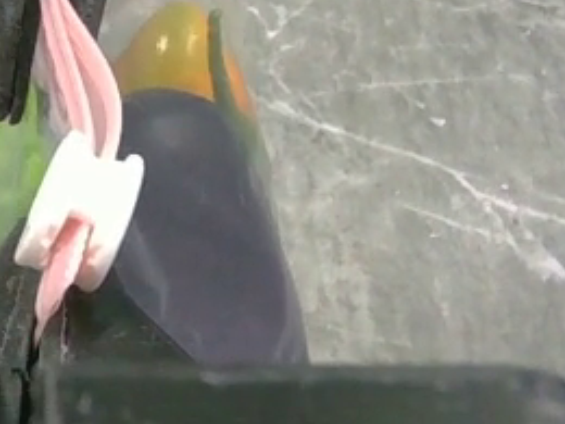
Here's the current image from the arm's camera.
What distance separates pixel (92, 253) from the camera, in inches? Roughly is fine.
5 in
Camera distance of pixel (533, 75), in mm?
570 mm
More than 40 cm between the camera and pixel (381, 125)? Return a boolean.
True
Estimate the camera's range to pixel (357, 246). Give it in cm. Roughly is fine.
52 cm
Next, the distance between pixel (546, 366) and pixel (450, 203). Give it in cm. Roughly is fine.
9 cm
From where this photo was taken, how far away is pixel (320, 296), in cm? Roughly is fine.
50 cm
